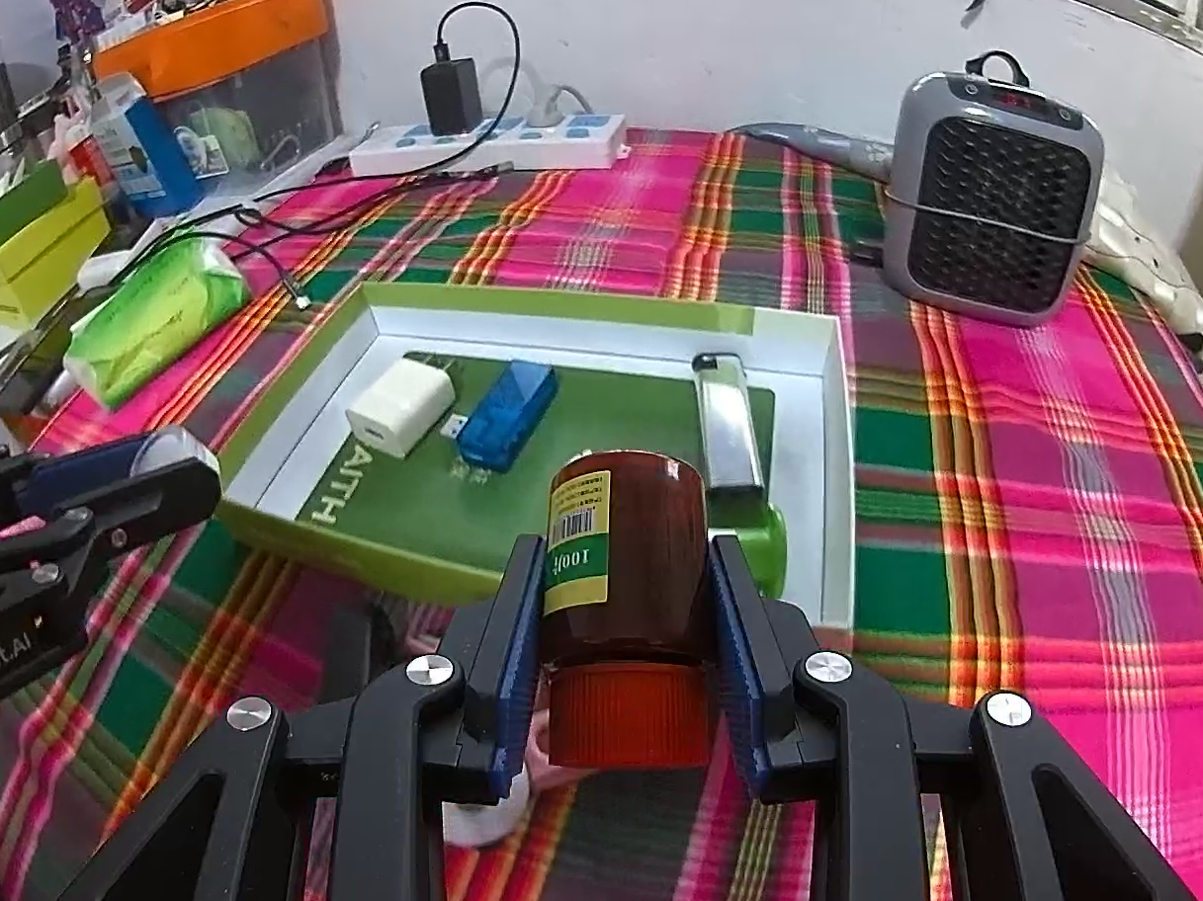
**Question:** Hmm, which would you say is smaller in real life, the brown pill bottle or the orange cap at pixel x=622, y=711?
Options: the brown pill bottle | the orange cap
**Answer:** the orange cap

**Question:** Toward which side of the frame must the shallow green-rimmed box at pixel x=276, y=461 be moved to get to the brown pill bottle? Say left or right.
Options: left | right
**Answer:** right

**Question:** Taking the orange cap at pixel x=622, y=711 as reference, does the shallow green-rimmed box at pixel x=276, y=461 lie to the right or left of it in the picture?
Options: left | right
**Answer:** left

